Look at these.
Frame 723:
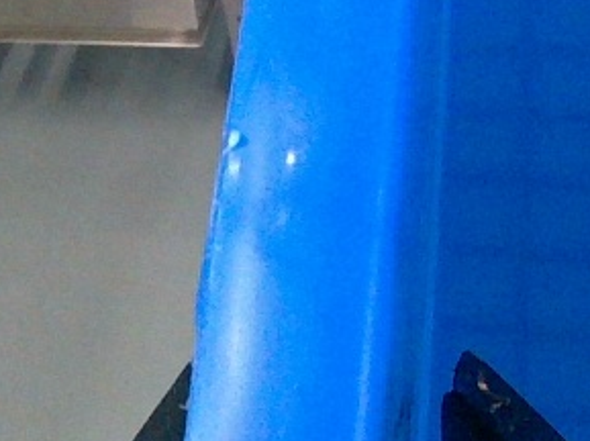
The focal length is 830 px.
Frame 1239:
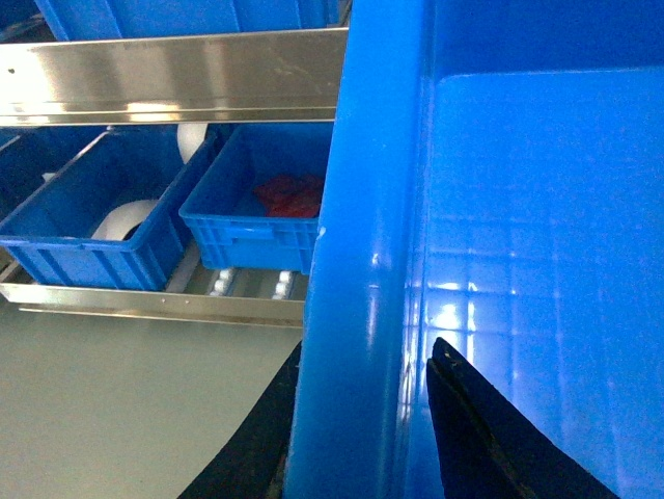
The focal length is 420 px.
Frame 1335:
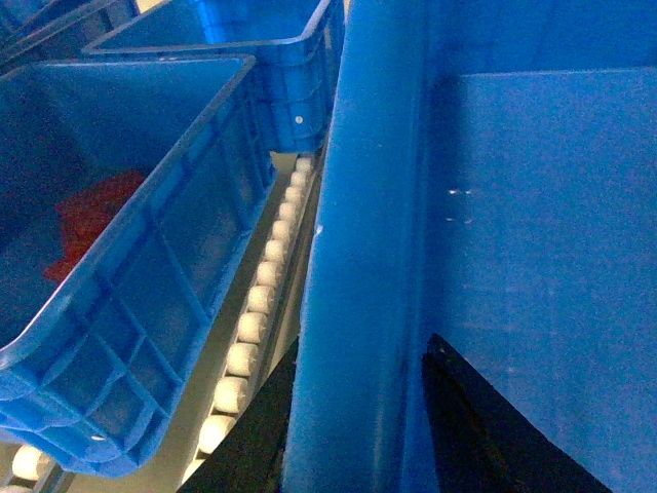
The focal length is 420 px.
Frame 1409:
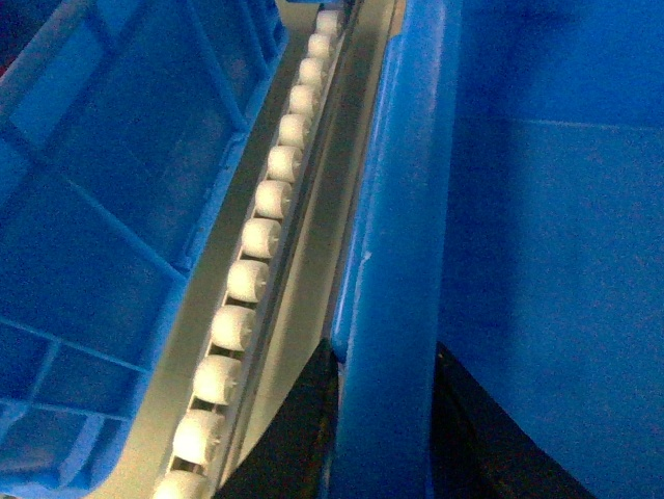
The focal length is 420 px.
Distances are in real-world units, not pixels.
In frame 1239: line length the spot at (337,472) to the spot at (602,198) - 0.241 meters
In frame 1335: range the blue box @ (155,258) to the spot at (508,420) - 0.304 meters
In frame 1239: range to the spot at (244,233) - 0.880 meters
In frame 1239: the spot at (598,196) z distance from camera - 0.239 meters
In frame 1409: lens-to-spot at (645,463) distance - 0.204 meters
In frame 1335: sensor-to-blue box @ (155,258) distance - 0.321 meters
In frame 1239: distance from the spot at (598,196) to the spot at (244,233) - 0.731 meters
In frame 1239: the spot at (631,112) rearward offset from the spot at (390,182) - 0.165 meters
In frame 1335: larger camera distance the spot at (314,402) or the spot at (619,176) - The spot at (619,176)
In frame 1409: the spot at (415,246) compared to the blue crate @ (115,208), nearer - The spot at (415,246)
